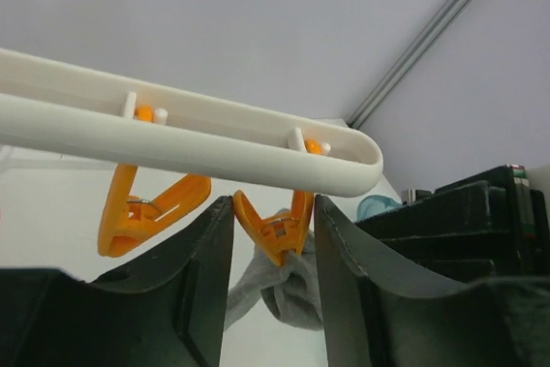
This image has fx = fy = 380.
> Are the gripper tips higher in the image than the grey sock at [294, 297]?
Yep.
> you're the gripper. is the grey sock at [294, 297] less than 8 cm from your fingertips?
Yep.
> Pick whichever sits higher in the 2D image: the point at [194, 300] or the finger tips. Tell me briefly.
In the 2D image, the finger tips appear higher than the point at [194, 300].
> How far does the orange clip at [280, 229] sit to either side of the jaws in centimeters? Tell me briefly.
0.3 cm right.
